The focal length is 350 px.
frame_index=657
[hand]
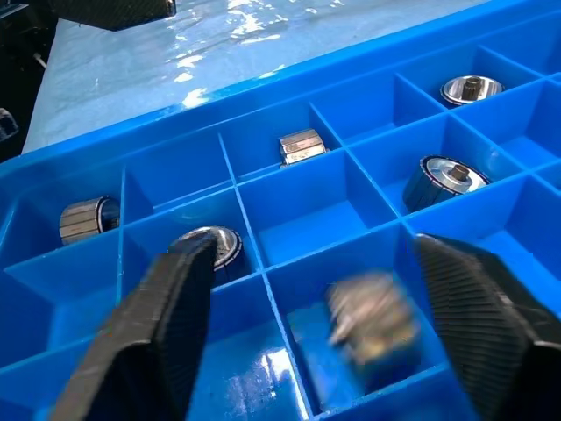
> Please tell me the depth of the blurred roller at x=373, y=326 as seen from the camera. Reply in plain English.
It's roughly 11.8 centimetres from the lens.
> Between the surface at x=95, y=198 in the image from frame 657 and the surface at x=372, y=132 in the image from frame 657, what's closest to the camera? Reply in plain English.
Going with the surface at x=95, y=198 in the image from frame 657.
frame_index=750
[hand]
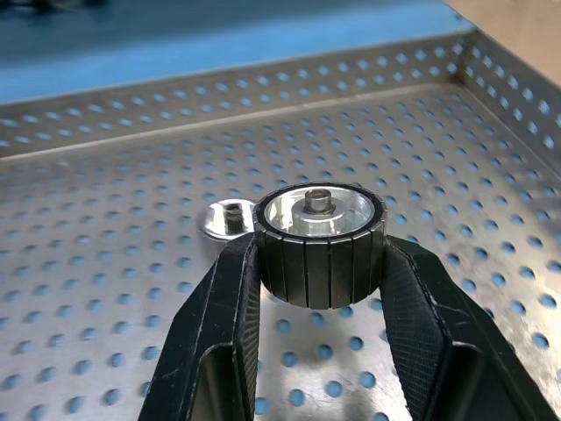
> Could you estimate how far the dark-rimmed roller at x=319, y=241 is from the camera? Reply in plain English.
8.1 centimetres or so.
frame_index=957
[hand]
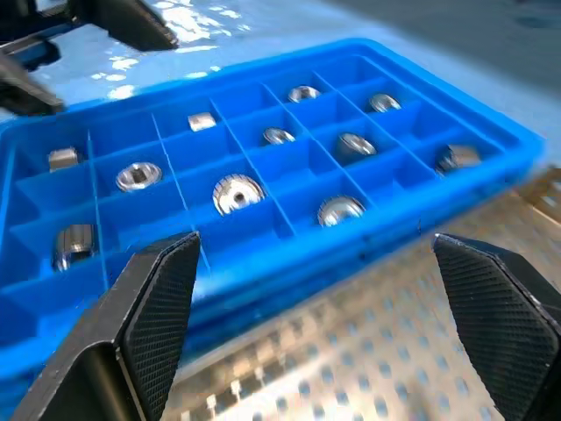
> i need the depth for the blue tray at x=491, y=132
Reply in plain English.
Around 24.4 centimetres.
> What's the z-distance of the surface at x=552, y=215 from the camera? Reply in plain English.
Somewhere near 25.0 centimetres.
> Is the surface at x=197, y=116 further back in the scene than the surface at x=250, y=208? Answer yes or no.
Yes
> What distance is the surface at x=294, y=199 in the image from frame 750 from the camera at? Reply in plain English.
10.5 centimetres or so.
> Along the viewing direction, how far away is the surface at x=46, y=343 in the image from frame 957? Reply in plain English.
Somewhere near 14.9 centimetres.
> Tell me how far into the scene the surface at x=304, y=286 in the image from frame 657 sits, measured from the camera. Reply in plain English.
13.6 centimetres or so.
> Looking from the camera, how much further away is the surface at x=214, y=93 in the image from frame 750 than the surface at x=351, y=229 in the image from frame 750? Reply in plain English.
My estimate is 16.5 centimetres.
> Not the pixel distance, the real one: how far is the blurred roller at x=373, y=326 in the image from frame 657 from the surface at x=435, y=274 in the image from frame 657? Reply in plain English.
Looks like 3.7 centimetres.
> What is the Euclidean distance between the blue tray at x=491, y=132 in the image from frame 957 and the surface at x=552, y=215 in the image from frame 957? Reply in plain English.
The distance is about 7.8 centimetres.
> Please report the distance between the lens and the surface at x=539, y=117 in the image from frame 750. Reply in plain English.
About 22.7 centimetres from the camera.
